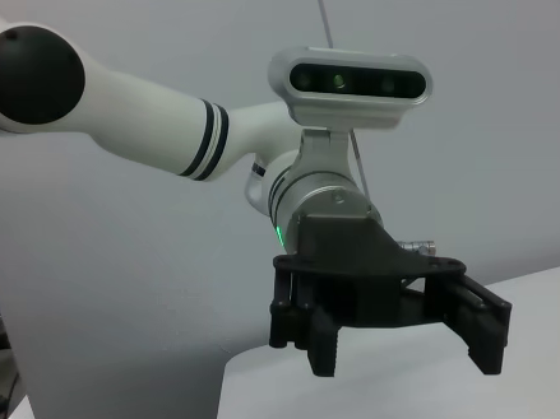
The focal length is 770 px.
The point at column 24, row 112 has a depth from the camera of 47.5 cm.
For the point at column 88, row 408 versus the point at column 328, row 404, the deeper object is the point at column 88, row 408.
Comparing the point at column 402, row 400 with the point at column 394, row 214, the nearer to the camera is the point at column 402, row 400.
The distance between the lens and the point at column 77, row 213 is 84.0 cm.
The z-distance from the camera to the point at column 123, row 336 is 87.1 cm.
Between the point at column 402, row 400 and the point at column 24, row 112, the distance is 39.1 cm.
